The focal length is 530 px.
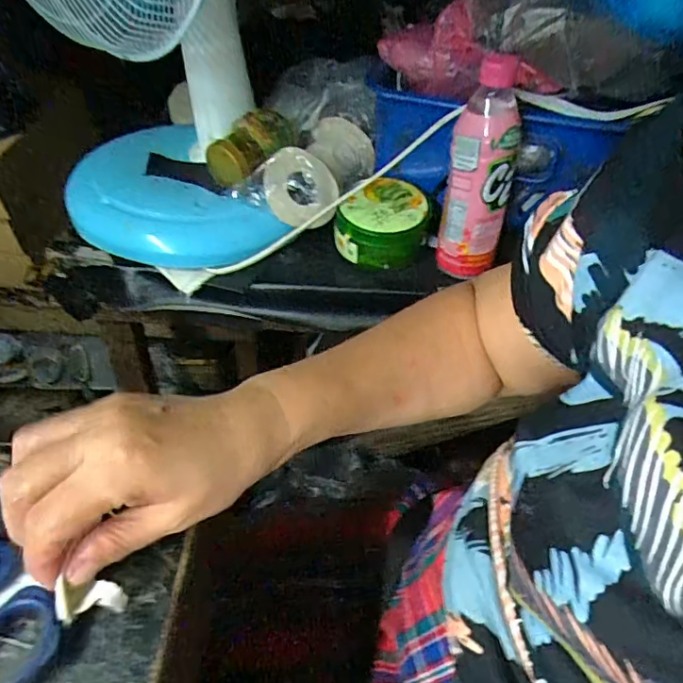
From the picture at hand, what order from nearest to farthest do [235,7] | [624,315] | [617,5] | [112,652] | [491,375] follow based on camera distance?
[624,315]
[112,652]
[491,375]
[617,5]
[235,7]

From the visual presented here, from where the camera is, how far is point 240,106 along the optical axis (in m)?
0.692

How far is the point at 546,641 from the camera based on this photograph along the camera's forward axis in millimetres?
245

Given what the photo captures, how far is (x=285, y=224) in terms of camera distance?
58.2 cm

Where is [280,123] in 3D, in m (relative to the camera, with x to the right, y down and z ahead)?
(-0.066, -0.238, 0.575)

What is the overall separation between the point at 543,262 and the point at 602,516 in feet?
0.412

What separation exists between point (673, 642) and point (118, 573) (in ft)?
0.762

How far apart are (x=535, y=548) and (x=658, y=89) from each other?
1.534 feet

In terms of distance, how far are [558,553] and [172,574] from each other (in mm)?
177

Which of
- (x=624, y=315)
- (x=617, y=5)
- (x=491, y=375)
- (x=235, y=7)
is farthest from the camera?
(x=235, y=7)

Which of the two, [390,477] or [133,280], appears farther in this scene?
[133,280]

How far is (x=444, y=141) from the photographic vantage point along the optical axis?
543 millimetres

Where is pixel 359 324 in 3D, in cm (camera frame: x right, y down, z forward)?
(2.0, -1.9, 57.8)

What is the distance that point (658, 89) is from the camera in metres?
0.490

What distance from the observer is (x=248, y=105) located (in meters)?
0.700

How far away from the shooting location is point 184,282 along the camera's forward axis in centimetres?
57.0

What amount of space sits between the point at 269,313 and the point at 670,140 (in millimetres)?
428

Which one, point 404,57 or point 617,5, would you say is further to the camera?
point 404,57

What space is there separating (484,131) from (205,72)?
1.115ft

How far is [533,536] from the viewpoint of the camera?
23.0cm

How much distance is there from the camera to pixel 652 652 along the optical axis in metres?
0.186

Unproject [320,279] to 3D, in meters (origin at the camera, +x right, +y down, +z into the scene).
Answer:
(-0.023, -0.067, 0.572)

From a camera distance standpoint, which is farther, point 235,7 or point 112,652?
point 235,7
